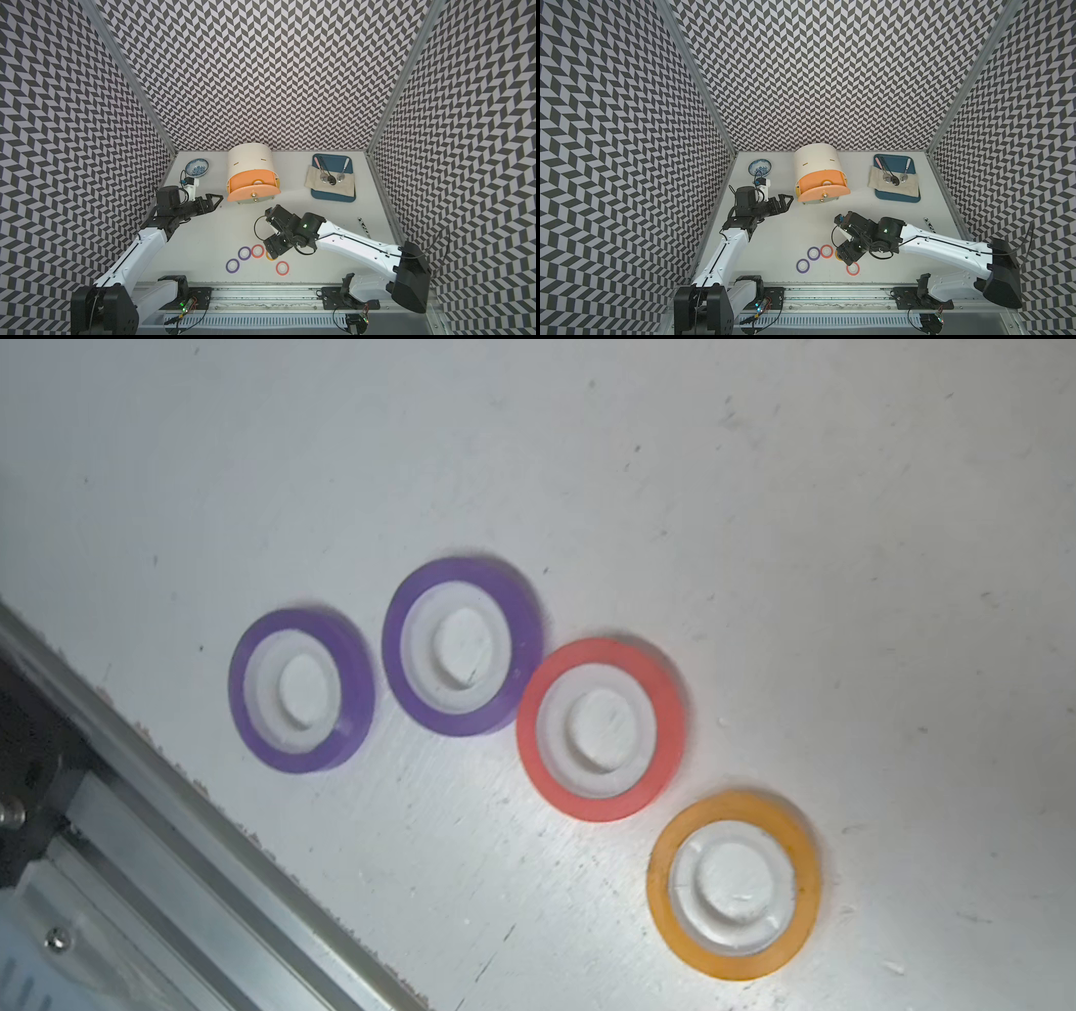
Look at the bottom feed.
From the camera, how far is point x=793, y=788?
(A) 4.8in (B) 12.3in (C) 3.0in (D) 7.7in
(D)
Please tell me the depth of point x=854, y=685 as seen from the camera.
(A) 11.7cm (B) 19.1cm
(B)
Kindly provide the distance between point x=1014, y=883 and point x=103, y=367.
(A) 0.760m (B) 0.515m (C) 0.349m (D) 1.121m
(C)
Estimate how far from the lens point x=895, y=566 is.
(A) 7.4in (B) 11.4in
(A)
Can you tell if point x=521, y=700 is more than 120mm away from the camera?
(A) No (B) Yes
(B)
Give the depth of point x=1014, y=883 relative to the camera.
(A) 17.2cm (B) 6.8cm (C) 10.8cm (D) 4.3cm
(A)
